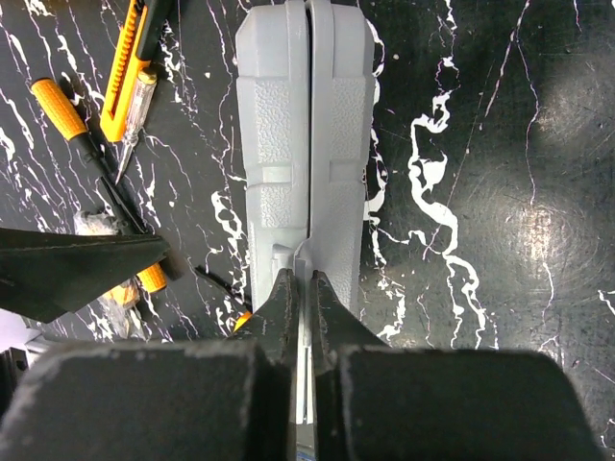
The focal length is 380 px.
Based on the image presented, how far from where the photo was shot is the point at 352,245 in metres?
0.15

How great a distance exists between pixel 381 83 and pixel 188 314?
0.31 meters

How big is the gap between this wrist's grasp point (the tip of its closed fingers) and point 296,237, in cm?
1.9

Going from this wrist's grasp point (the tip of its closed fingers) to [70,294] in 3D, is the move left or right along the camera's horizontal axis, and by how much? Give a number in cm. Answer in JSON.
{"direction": "left", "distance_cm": 12.0}

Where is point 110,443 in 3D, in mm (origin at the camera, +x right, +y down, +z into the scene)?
(-16, 16, 29)

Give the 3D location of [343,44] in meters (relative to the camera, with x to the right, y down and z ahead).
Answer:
(0.011, -0.062, 0.123)

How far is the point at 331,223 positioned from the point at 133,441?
0.12m

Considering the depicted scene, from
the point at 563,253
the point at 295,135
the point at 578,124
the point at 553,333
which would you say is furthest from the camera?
the point at 553,333

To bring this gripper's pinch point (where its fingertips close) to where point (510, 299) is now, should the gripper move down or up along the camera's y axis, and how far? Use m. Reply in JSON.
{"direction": "down", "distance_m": 0.021}

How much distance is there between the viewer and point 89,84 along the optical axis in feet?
1.08

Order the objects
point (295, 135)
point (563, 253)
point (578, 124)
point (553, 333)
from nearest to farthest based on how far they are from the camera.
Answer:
point (295, 135) < point (578, 124) < point (563, 253) < point (553, 333)

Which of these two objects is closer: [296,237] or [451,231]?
[296,237]

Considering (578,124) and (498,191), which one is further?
(498,191)

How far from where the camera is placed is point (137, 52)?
0.890 ft

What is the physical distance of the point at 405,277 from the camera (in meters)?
0.26

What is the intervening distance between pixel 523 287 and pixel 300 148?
0.18m

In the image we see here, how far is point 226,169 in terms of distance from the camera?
0.30 meters

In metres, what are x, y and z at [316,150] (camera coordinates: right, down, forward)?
(0.002, -0.030, 0.133)

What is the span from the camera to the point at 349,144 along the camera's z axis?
13.6 centimetres

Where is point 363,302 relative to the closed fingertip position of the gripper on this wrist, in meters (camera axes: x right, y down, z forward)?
(0.042, 0.033, 0.141)

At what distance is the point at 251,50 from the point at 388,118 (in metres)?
0.12

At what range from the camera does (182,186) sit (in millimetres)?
329

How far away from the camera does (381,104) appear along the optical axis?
0.731ft

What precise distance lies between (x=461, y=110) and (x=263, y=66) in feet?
0.43

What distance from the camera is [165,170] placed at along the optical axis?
329mm

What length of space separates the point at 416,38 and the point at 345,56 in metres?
0.10

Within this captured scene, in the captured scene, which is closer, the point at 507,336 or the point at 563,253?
the point at 563,253
